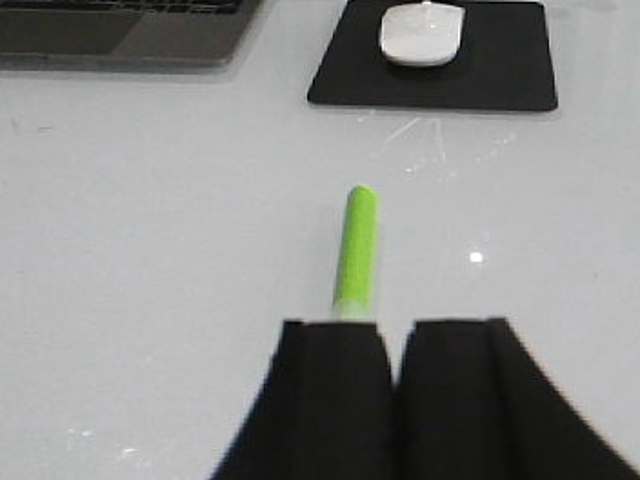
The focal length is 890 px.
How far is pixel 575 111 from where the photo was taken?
554 mm

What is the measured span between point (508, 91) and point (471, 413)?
50.5 cm

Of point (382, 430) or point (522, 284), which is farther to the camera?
point (522, 284)

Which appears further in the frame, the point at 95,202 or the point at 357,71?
the point at 357,71

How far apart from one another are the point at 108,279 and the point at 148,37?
0.285 metres

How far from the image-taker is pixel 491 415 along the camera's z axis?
9.9 centimetres

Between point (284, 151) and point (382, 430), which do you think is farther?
point (284, 151)

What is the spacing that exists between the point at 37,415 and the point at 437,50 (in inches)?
14.12

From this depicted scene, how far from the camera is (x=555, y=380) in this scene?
1.182ft

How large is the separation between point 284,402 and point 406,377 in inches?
0.63

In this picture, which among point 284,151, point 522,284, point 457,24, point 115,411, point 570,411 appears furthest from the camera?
point 457,24

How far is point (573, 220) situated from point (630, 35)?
272 mm

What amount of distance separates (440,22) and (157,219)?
0.267 meters

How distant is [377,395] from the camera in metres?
0.103

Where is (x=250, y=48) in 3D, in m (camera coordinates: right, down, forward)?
(-0.052, -0.143, 0.662)

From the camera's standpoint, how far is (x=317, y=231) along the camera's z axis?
1.492 feet

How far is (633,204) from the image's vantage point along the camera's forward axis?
1.521 ft

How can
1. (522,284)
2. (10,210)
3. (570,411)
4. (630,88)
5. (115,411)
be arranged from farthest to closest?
(630,88) > (10,210) > (522,284) > (115,411) > (570,411)

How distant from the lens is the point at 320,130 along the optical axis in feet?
1.793

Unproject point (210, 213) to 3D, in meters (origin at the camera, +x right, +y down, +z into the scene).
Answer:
(-0.057, -0.014, 0.474)

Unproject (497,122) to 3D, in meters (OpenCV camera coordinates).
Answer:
(0.110, -0.072, 0.546)

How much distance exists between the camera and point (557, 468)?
8.6 centimetres

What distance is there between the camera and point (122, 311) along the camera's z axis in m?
0.411
